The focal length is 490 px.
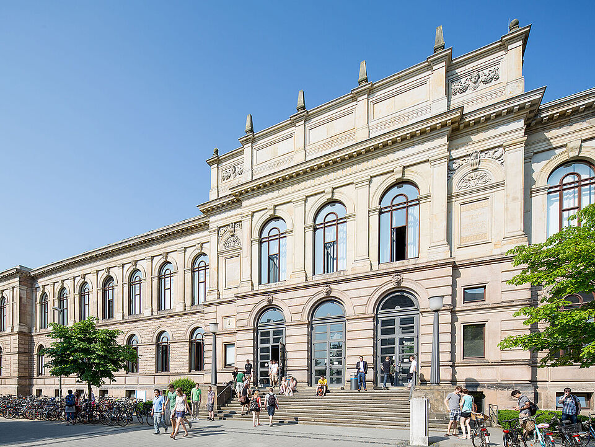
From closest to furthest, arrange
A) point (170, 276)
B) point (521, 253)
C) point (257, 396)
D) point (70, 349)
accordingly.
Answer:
point (521, 253) → point (257, 396) → point (70, 349) → point (170, 276)

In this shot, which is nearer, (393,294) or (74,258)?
(393,294)

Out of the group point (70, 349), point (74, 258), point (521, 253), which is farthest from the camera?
point (74, 258)

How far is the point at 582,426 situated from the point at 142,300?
3563 centimetres

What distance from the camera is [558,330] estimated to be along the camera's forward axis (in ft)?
54.4

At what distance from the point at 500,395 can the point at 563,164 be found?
10761 mm

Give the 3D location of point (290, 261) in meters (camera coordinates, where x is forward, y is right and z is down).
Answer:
(29.69, -0.43, 2.29)

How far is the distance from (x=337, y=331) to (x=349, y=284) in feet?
9.13

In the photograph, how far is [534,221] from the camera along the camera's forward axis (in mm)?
22500

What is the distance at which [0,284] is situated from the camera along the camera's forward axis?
56875 mm

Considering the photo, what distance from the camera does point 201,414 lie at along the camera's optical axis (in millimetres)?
26219

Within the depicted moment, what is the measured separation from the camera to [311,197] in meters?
29.4

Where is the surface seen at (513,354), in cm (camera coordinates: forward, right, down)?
(2148, 947, 576)

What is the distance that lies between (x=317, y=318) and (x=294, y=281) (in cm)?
262

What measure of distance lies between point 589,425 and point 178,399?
1420 centimetres

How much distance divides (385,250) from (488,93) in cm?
936

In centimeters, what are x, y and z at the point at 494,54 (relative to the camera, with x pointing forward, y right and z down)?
(2414, 969, -833)

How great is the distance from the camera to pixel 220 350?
32375 millimetres

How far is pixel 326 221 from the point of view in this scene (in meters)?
28.8

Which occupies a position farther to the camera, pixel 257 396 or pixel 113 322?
pixel 113 322

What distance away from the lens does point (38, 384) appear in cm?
5000

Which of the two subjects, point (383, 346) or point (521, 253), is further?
point (383, 346)

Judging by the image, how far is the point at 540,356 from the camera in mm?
21188
